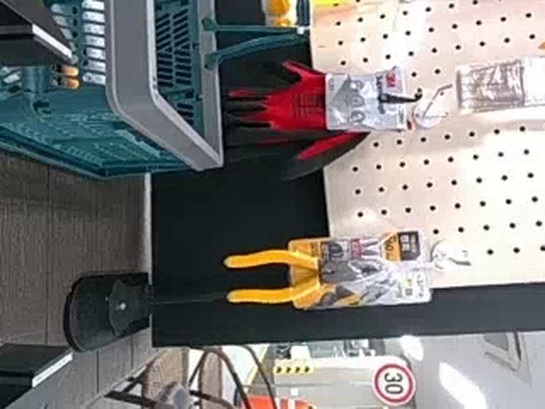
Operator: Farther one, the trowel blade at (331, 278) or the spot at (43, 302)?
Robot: trowel blade not found
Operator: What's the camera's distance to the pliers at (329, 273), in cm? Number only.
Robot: 36.7
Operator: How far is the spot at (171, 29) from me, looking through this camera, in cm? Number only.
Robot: 40.2
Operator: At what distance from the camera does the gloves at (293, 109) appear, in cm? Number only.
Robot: 43.8
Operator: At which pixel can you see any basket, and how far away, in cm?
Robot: (140, 94), 21.0 cm
